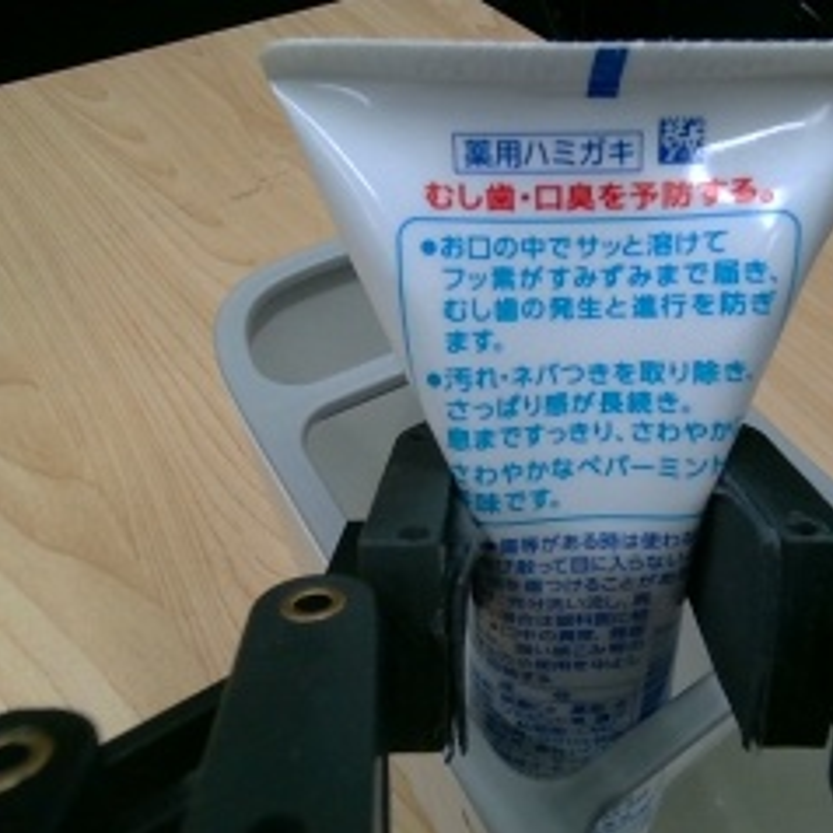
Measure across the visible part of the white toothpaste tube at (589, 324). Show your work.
Actual span ≈ 7.8 cm
Edges: (586, 761), (591, 47)
Span in the image = sqrt((591 - 586)^2 + (761 - 47)^2) = 714 px
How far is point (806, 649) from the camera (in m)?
0.074
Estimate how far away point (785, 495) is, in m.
0.080
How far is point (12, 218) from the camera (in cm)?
33.1
